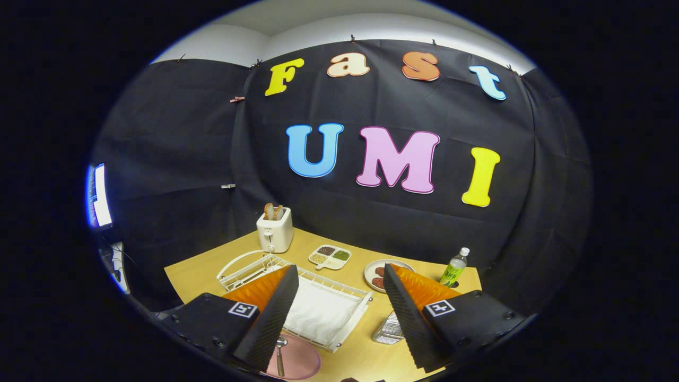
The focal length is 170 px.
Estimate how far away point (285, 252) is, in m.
0.68
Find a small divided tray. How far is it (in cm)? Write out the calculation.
Pixel: (321, 256)
Endpoints: (308, 257), (350, 257)
Span in the image = 350 - 308 = 42 px
Real span ≈ 16.6 cm
Distance = focal length * real span / span in the image = 170 * 16.6 / 42 = 67.2 cm
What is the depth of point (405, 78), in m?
0.60
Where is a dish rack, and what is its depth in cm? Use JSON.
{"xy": [352, 292], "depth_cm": 46.6}
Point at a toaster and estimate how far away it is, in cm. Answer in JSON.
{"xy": [274, 229], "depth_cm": 61.2}
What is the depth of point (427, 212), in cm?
71.1
